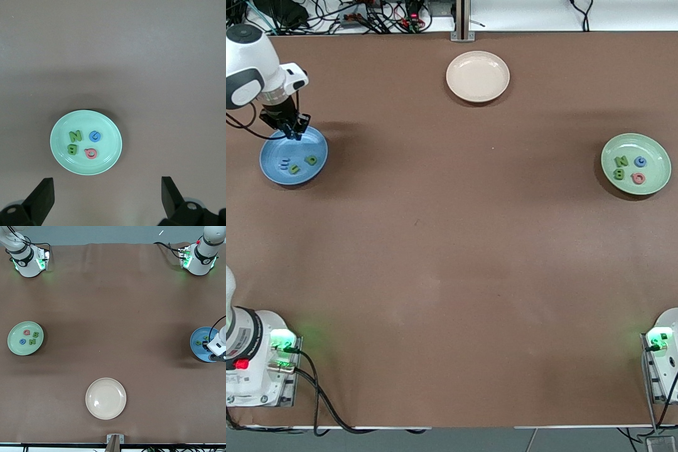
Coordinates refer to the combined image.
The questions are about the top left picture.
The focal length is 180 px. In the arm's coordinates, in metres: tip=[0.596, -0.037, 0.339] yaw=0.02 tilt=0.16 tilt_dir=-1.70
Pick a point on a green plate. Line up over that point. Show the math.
Green plate: pixel (109, 125)
Spot straight below the gripper: (117, 100)
Error right in the image ~ -0.023 m
Error up in the image ~ -0.068 m
Image right, in the arm's axes = (cos(yaw), sin(yaw)) = (cos(0.02), sin(0.02)) = (1.000, 0.020)
Image up, in the arm's axes = (-sin(yaw), cos(yaw)) = (-0.020, 1.000)
Move = error right * image right + error up * image up = -0.023 * (1.000, 0.020) + (-0.068) * (-0.020, 1.000) = (-0.022, -0.068) m
New position = tip + move = (0.596, -0.037) + (-0.022, -0.068) = (0.574, -0.105) m
Length of the move = sqrt((-0.022)**2 + (-0.068)**2) = 0.071 m
Lined up already (within 0.02 m)? 0.071 >= 0.02, so no
